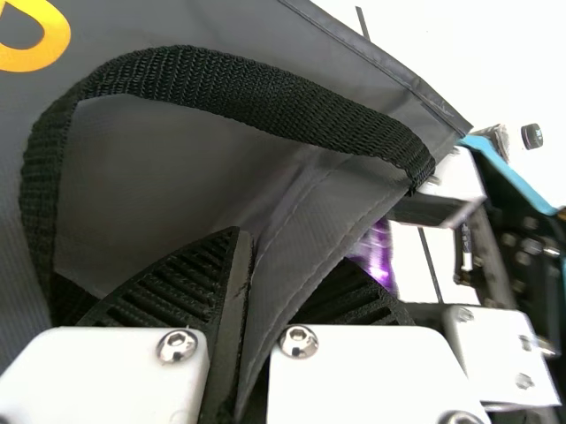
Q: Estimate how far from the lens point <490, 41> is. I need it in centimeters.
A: Roughly 70.5 cm from the viewpoint.
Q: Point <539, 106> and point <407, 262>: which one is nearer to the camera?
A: It looks like point <407, 262> is nearer.
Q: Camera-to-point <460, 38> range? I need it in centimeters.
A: The depth is 74.4 cm.
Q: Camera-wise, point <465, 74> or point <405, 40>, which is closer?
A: I'd say point <405, 40>.
